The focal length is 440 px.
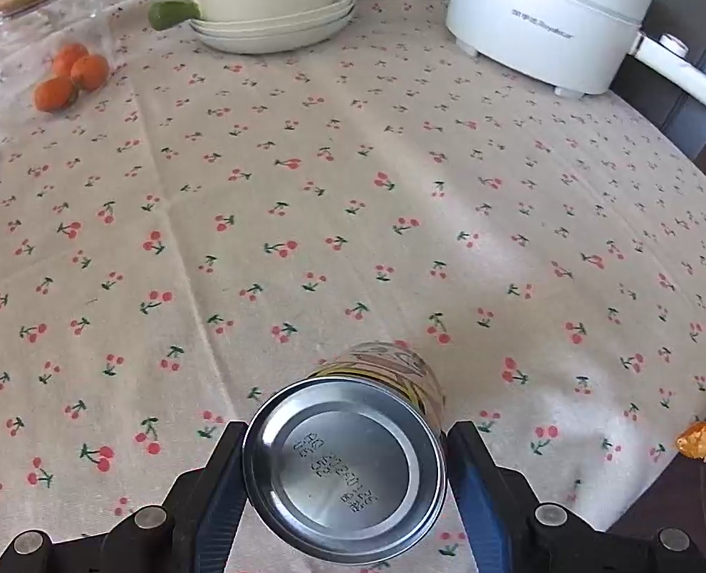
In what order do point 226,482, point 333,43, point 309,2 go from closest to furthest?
point 226,482, point 309,2, point 333,43

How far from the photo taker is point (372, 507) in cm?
9.3

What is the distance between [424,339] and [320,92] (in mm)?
233

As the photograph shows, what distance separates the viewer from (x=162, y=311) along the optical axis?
0.681 ft

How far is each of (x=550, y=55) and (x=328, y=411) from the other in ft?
1.39

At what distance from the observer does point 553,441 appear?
0.611 ft

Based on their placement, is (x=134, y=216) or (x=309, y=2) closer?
(x=134, y=216)

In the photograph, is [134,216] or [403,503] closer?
[403,503]

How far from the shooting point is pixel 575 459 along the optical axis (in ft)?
0.59

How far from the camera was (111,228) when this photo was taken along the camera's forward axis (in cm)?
23.4

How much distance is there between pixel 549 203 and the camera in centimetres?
27.6

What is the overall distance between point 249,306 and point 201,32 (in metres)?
0.30

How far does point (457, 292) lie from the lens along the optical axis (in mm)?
235

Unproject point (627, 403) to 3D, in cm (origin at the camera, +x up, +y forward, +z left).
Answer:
(-5.8, 18.6, -14.2)

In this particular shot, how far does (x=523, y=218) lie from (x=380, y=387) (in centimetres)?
20.5

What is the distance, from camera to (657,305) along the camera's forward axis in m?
0.23

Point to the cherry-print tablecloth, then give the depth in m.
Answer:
(339, 183), 0.273 m

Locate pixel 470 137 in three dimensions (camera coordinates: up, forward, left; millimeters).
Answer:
(116, 313, -89)
